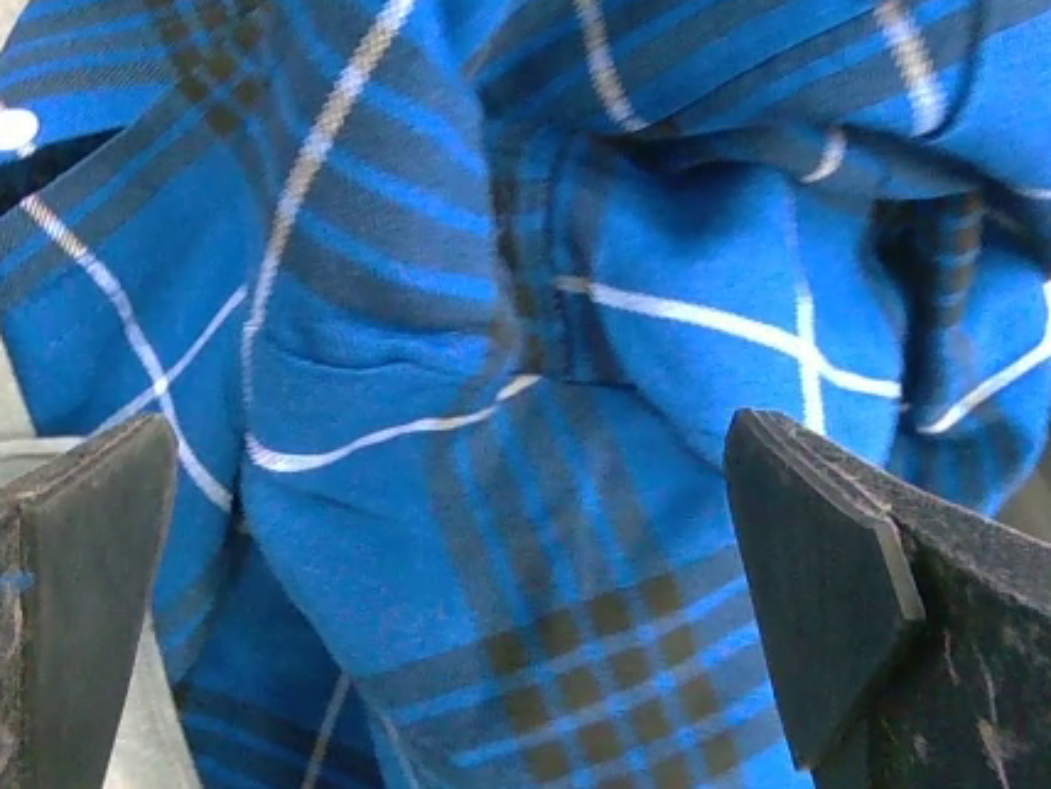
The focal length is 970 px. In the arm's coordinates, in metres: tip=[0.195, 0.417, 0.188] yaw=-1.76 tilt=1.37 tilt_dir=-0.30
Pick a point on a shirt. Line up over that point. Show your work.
Shirt: at (507, 99)
Where the gripper would land: (350, 490)
Error right in the image ~ 0.012 m
Error up in the image ~ 0.069 m
Image right, in the arm's axes = (cos(yaw), sin(yaw)) = (cos(-1.76), sin(-1.76)) = (-0.188, -0.982)
Image up, in the arm's axes = (-sin(yaw), cos(yaw)) = (0.982, -0.188)
Move = error right * image right + error up * image up = 0.012 * (-0.188, -0.982) + 0.069 * (0.982, -0.188) = (0.066, -0.025) m
Target = tip + move = (0.195, 0.417) + (0.066, -0.025) = (0.261, 0.392) m
Distance to move = sqrt(0.066**2 + (-0.025)**2) = 0.071 m
Already lined up (within 0.02 m)? 0.071 >= 0.02, so no
